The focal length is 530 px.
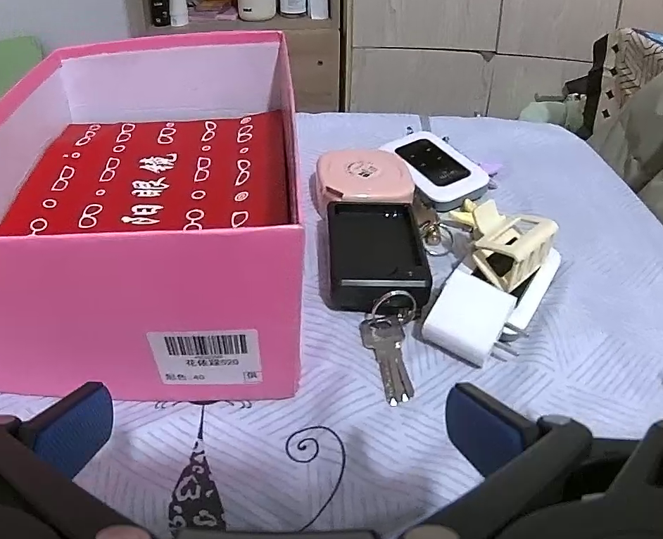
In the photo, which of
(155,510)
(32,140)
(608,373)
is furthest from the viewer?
(32,140)

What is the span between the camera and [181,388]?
0.244m

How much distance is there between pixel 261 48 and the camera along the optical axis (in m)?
0.408

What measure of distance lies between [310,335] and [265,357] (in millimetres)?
64

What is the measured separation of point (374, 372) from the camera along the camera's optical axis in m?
0.276

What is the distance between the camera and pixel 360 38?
45.71 inches

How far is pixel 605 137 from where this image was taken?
67.8 cm

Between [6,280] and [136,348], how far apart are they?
66 millimetres

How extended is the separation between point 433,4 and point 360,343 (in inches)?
42.64

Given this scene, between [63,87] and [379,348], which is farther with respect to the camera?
[63,87]

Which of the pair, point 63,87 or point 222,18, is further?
point 222,18

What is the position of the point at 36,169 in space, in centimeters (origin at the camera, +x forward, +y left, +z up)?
(34.8, 22.2, 7.7)

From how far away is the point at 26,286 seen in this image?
194 millimetres

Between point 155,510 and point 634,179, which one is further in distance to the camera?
point 634,179

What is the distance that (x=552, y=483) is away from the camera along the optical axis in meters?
0.074

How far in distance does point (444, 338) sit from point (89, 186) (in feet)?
0.863

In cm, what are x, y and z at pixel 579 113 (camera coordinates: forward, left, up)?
(119.1, -64.0, 39.0)

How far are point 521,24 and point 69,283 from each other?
1296 millimetres

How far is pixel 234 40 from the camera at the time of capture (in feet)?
1.316

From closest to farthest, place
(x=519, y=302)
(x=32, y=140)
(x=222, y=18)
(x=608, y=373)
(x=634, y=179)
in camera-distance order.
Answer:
(x=608, y=373)
(x=519, y=302)
(x=32, y=140)
(x=634, y=179)
(x=222, y=18)

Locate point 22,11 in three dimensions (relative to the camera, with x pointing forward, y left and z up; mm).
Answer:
(1260, 924, 801)

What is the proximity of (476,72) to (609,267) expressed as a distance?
1.031 m

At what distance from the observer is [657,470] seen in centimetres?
7.4
